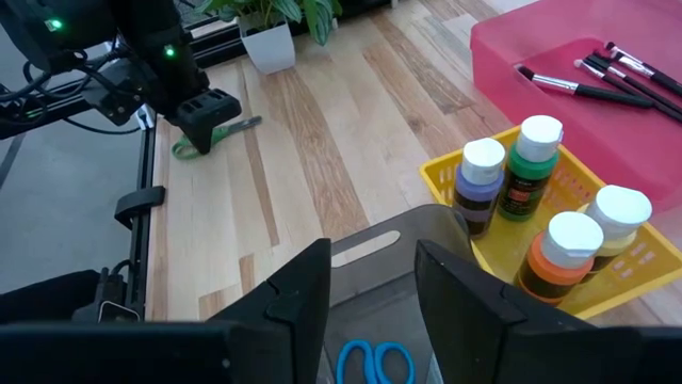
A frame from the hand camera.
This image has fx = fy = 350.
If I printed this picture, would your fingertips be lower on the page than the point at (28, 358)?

no

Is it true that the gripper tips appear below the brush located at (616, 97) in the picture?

yes

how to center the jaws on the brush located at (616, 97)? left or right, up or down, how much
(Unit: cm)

27.7 to the right; 2.3 up

